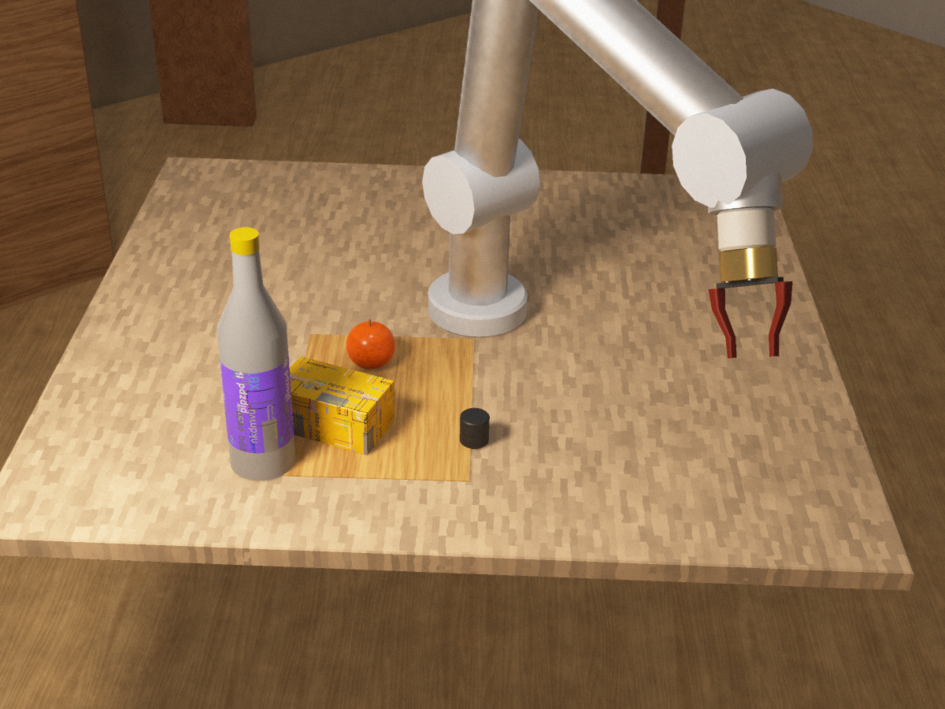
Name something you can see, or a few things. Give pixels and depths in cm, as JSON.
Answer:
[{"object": "cylinder", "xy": [474, 428], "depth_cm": 154.0}, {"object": "box", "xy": [340, 405], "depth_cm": 152.2}]

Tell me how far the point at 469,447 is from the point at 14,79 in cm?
181.5

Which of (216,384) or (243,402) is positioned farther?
(216,384)

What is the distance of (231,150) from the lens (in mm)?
3894

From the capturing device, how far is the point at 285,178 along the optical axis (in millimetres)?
2161

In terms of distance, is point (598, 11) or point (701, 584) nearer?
point (598, 11)

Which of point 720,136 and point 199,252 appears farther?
point 199,252

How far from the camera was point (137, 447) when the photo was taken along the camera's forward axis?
60.97 inches

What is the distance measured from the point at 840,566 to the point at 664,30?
61.7 cm

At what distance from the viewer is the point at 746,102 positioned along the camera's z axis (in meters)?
1.42

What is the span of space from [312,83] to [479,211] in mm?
2845

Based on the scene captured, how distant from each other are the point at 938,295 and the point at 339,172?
1781mm

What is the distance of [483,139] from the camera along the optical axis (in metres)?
1.63

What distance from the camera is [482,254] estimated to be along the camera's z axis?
172.6cm

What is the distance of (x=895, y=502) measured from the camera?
8.509ft

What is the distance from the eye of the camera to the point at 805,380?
1699 millimetres

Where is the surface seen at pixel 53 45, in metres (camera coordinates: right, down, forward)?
(-0.935, -0.691, 2.905)

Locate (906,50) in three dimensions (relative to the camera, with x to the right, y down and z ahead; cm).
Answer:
(158.5, -111.3, 475.5)
